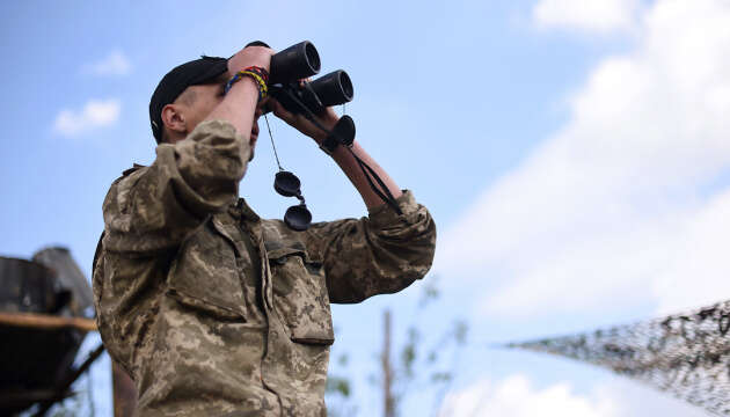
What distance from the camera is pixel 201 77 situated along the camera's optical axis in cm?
196

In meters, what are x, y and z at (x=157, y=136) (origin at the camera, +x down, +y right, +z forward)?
(-0.19, -0.55, 2.05)

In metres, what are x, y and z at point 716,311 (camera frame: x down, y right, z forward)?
(0.33, 1.13, 2.50)

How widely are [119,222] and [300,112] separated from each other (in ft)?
2.25

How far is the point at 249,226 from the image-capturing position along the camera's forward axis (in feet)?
6.32

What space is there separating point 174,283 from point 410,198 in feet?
2.79

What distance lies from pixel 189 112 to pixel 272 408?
786 mm

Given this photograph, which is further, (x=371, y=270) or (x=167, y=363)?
(x=371, y=270)

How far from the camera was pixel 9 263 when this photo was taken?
588cm

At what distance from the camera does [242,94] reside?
5.93 ft

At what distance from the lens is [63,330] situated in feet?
19.1

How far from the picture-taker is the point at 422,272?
228 cm

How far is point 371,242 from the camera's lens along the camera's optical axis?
2225 millimetres

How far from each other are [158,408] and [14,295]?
476cm

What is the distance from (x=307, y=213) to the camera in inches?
80.1

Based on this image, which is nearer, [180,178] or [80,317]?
[180,178]

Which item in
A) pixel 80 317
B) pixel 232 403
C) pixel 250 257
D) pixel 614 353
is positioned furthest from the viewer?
pixel 80 317

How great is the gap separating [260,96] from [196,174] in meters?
0.38

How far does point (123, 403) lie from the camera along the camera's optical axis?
418 cm

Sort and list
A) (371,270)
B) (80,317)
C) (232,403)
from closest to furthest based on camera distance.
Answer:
1. (232,403)
2. (371,270)
3. (80,317)

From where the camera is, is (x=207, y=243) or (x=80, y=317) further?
(x=80, y=317)

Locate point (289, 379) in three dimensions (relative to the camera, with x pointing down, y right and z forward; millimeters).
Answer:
(377, -168, 1717)

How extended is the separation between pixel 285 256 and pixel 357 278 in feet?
1.11
